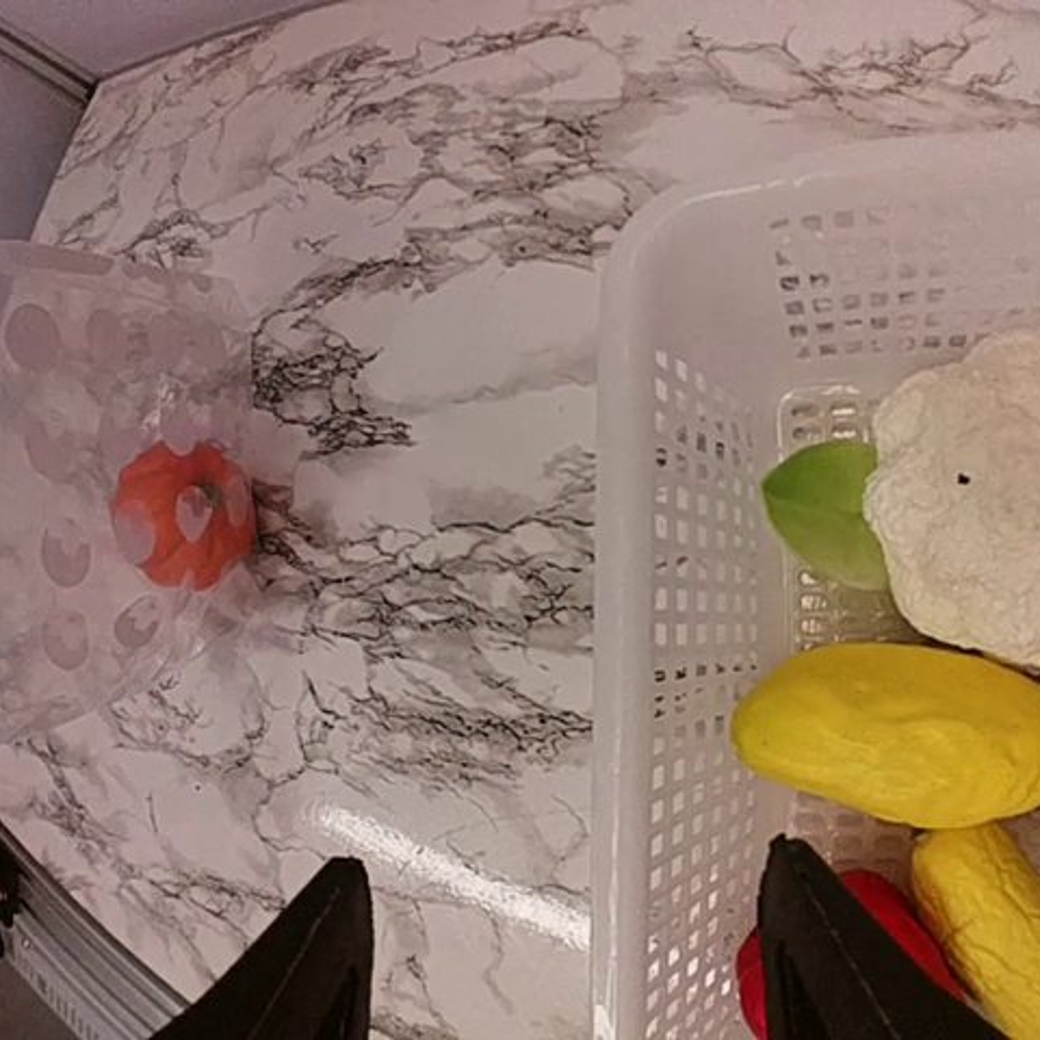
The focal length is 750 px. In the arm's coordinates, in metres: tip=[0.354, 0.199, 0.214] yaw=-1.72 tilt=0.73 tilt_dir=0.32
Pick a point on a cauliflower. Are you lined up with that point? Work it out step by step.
Cauliflower: at (1017, 508)
Spot straight below the gripper: (728, 749)
Offset right in the image: about 0.093 m
Offset up in the image: about 0.068 m
Image right, in the arm's axes = (cos(yaw), sin(yaw)) = (cos(-1.72), sin(-1.72)) = (-0.149, -0.989)
Image up, in the arm's axes = (-sin(yaw), cos(yaw)) = (0.989, -0.149)
Move = offset right * image right + offset up * image up = 0.093 * (-0.149, -0.989) + 0.068 * (0.989, -0.149) = (0.053, -0.102) m
Target = tip + move = (0.354, 0.199) + (0.053, -0.102) = (0.407, 0.097) m
Length of the move = sqrt(0.053^2 + (-0.102)^2) = 0.115 m
Lined up (within 0.02 m)? 0.115 >= 0.02, so no
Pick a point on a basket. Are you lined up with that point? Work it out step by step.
Basket: at (776, 297)
Spot straight below the gripper: (728, 749)
Offset right in the image: about 0.027 m
Offset up in the image: about 0.152 m
Image right, in the arm's axes = (cos(yaw), sin(yaw)) = (cos(-1.72), sin(-1.72)) = (-0.149, -0.989)
Image up, in the arm's axes = (-sin(yaw), cos(yaw)) = (0.989, -0.149)
Move = offset right * image right + offset up * image up = 0.027 * (-0.149, -0.989) + 0.152 * (0.989, -0.149) = (0.146, -0.049) m
Target = tip + move = (0.354, 0.199) + (0.146, -0.049) = (0.500, 0.150) m
Length of the move = sqrt(0.146^2 + (-0.049)^2) = 0.154 m
Lined up (within 0.02 m)? 0.154 >= 0.02, so no
